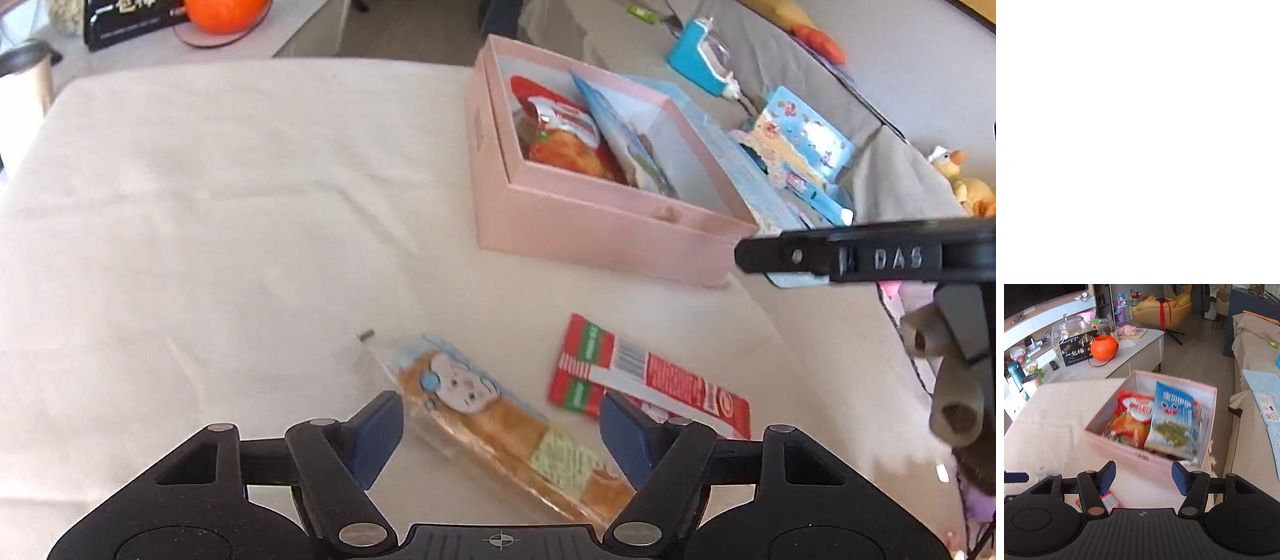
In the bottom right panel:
Report the depth value at the blue packet at pixel (1171, 419). Reply in plain English.
Answer:
Roughly 28.1 centimeters.
Please report how much more distance separates the camera from the orange pumpkin at pixel (1103, 347) than from the box at pixel (1130, 451). Reply in plain English.
Answer:
Around 50.0 centimeters, I think.
Say the depth of the surface at (1176, 316). Reply in plain English.
Answer:
About 157.1 centimeters.
